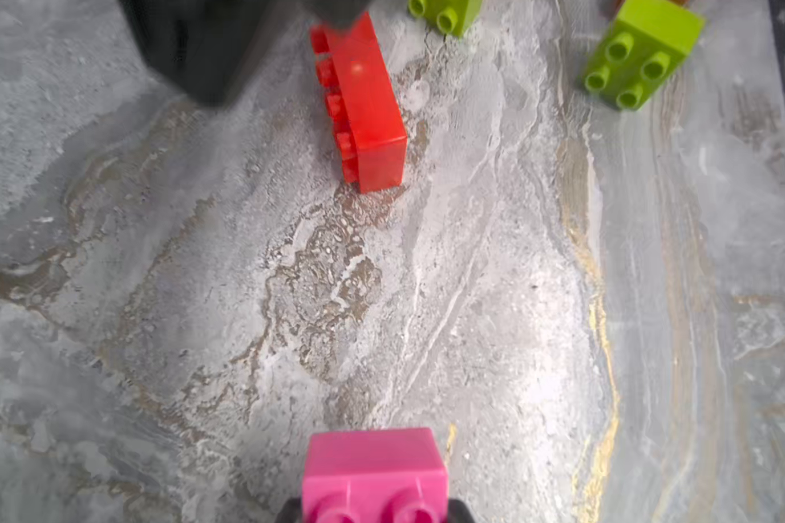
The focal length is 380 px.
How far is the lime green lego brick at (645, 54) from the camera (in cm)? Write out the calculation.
Physical span ≈ 3.1 cm
Edges: (607, 32), (673, 71)
Span in the image = √((673 - 607)² + (71 - 32)²) = 77 px
Distance from the camera = focal length × physical span / span in the image = 380 × 3.1 / 77 = 15.3 cm
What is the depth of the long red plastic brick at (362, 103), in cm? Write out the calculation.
Physical span ≈ 2.6 cm
Edges: (328, 113), (394, 95)
Span in the image = √((394 - 328)² + (113 - 95)²) = 68 px
Distance from the camera = focal length × physical span / span in the image = 380 × 2.6 / 68 = 14.5 cm
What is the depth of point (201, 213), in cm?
16.3
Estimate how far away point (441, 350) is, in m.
0.155
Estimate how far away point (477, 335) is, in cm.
15.6
